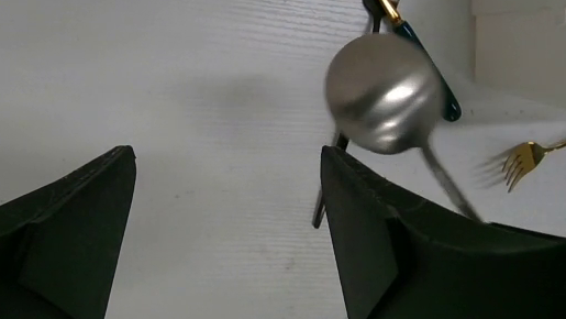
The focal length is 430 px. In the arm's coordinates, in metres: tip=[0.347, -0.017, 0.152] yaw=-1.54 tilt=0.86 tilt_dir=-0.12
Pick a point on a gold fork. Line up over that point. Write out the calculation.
Gold fork: at (525, 157)
Spot straight below the gripper: (196, 123)
Gap right in the image ≈ 0.256 m
Gap up in the image ≈ -0.031 m
Image right, in the arm's axes = (cos(yaw), sin(yaw)) = (cos(-1.54), sin(-1.54)) = (0.031, -1.000)
Image up, in the arm's axes = (-sin(yaw), cos(yaw)) = (1.000, 0.031)
Move = gap right × image right + gap up × image up = 0.256 × (0.031, -1.000) + (-0.031) × (1.000, 0.031) = (-0.023, -0.257) m
Goal = tip + move = (0.347, -0.017) + (-0.023, -0.257) = (0.324, -0.274) m
Length of the move = √((-0.023)² + (-0.257)²) = 0.258 m
Lined up before the move (within 0.02 m)? 0.258 ≥ 0.02, so no
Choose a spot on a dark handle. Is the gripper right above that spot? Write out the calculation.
Dark handle: at (452, 108)
Spot straight below the gripper: (196, 123)
Gap right in the image ≈ 0.185 m
Gap up in the image ≈ 0.008 m
Image right, in the arm's axes = (cos(yaw), sin(yaw)) = (cos(-1.54), sin(-1.54)) = (0.031, -1.000)
Image up, in the arm's axes = (-sin(yaw), cos(yaw)) = (1.000, 0.031)
Move = gap right × image right + gap up × image up = 0.185 × (0.031, -1.000) + 0.008 × (1.000, 0.031) = (0.014, -0.185) m
Goal = tip + move = (0.347, -0.017) + (0.014, -0.185) = (0.361, -0.202) m
Length of the move = √(0.014² + (-0.185)²) = 0.186 m
Lined up (within 0.02 m)? 0.186 ≥ 0.02, so no
